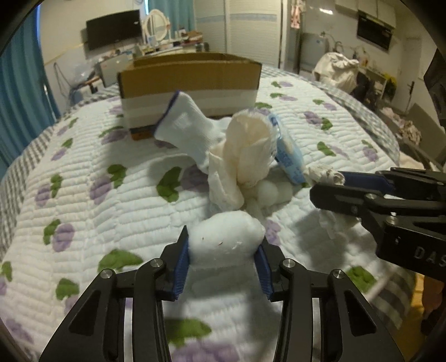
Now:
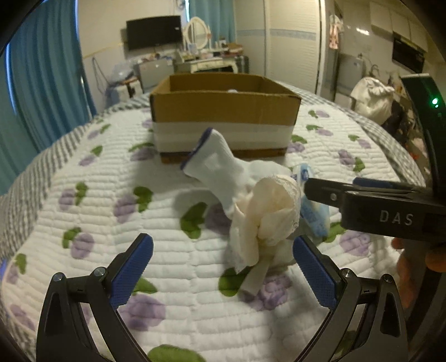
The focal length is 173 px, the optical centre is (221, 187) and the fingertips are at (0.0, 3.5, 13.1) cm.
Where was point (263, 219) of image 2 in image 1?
[240, 158]
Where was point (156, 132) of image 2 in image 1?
[125, 110]
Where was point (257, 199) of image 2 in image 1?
[231, 140]
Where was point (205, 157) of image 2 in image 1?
[175, 118]
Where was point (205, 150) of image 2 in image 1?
[174, 111]
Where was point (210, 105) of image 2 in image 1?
[175, 76]
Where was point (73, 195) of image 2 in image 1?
[49, 189]
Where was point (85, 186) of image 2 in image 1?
[60, 177]
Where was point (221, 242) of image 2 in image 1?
[201, 200]
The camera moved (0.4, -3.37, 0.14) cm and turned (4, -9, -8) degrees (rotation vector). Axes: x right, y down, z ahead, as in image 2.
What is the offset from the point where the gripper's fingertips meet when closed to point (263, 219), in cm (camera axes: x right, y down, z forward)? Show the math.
Same point in image 1: (240, 158)
Lens distortion: small
Corrected for the turn = (240, 158) rotated by (-4, 9, 8) degrees = (271, 174)
Parallax in y = 174 - 219 = -45 px
Pixels from centre = 174 - 187 = -13 px
Depth = (focal length * move down - pixels from centre * move ahead) / parallax = (173 * (-3.37) - (-13) * 0.14) / (-45) = (-583.01 - (-1.82)) / (-45) = -581.19 / (-45) = 12.9 cm
Right of the camera = (x - centre x) * depth / focal length = (263 - 221) * 12.9 / 173 = 3.1 cm
Down from the camera = (y - centre y) * depth / focal length = (219 - 187) * 12.9 / 173 = 2.4 cm
Offset = (right, down, depth) - fingertips = (3.1, 2.4, 12.9) - (0.0, 3.5, 13.1) = (3.1, -1.1, -0.2) cm
Would closing now pinch that exact spot? maybe
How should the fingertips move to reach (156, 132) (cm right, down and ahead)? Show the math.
Same point in image 1: (125, 110)
Lens distortion: too large to triangulate
Estimated depth ~ 21.8 cm
Right of the camera ~ -8.9 cm
Down from the camera ~ -7.6 cm
Offset = (right, down, depth) - fingertips = (-8.9, -7.6, 21.8) - (0.0, 3.5, 13.1) = (-8.9, -11.1, 8.7) cm
Would closing now pinch that exact spot? no
